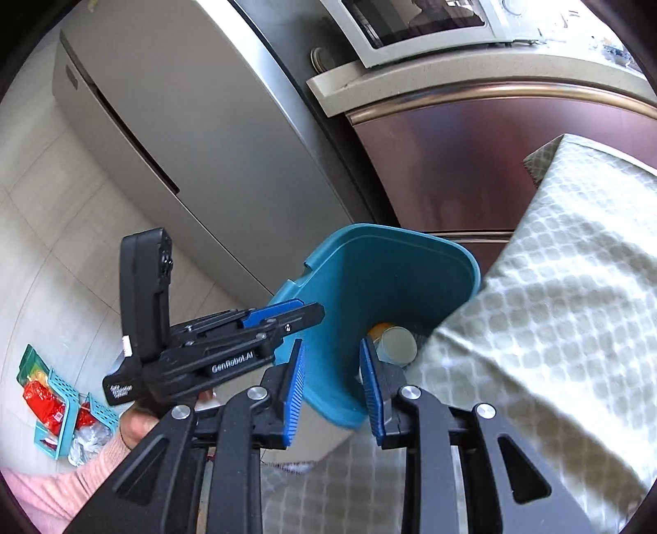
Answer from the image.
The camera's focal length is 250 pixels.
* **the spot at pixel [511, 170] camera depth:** 0.336 metres.
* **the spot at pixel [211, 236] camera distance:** 0.805 metres.
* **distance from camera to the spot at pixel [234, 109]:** 0.353 metres.
